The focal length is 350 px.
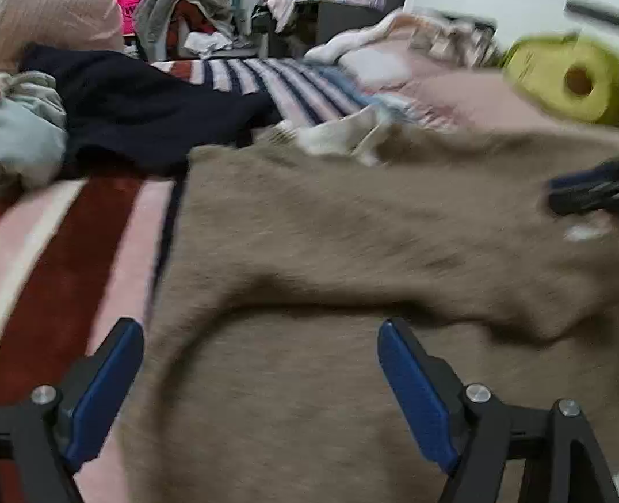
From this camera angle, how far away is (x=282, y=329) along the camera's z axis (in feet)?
0.636

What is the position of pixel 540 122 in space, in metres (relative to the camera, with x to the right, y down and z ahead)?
(0.484, -0.246, 0.575)

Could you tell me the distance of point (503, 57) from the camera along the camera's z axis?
29.83 inches

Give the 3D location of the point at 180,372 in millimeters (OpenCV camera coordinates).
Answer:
(-64, 63, 166)

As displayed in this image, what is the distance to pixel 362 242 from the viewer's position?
26.8cm

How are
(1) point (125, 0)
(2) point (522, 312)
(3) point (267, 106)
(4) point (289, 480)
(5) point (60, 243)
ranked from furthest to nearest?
(1) point (125, 0), (3) point (267, 106), (5) point (60, 243), (2) point (522, 312), (4) point (289, 480)

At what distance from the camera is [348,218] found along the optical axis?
301mm

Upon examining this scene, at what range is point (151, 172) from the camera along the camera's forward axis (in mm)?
361

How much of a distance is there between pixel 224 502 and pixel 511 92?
2.993ft

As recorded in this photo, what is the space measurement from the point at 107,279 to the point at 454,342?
0.233m

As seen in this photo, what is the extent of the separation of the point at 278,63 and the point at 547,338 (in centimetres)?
120.9

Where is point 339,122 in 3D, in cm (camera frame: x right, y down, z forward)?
(4.3, -17.0, 44.8)

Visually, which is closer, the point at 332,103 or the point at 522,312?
the point at 522,312

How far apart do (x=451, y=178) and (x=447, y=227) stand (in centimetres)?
14.1

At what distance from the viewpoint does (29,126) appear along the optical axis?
286 millimetres

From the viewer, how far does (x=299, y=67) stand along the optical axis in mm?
1076

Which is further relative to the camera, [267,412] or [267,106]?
[267,106]

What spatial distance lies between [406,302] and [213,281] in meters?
0.115

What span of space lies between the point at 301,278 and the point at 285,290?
12mm

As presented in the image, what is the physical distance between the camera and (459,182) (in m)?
0.414

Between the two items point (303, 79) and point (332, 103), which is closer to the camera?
point (332, 103)

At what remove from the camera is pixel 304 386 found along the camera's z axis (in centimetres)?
16.3

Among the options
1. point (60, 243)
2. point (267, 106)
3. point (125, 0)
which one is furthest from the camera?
point (125, 0)
